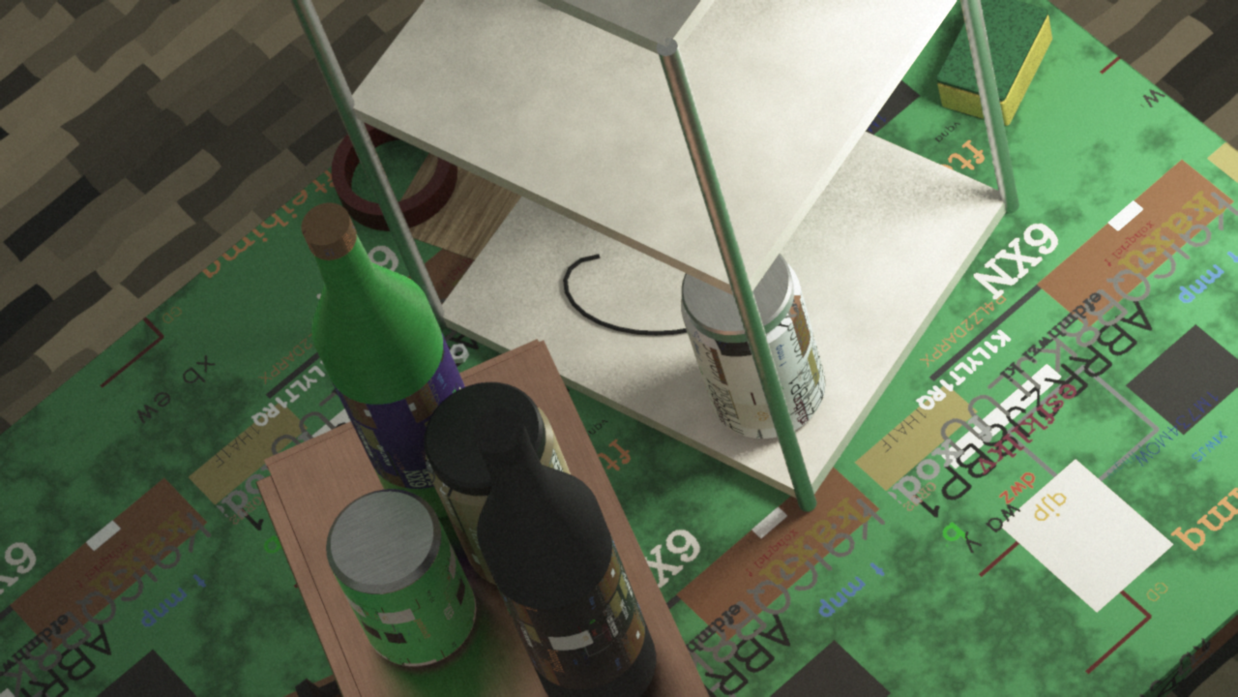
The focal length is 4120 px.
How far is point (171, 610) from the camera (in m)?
3.11
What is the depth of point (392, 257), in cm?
323.9
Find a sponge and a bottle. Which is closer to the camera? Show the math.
Sponge: at (1010, 53), depth ≈ 318.0 cm
Bottle: at (379, 351), depth ≈ 253.5 cm
Compare the depths: 253.5 < 318.0
Answer: bottle
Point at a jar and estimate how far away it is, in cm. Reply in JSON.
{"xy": [735, 357], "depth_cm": 296.8}
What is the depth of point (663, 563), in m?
3.05
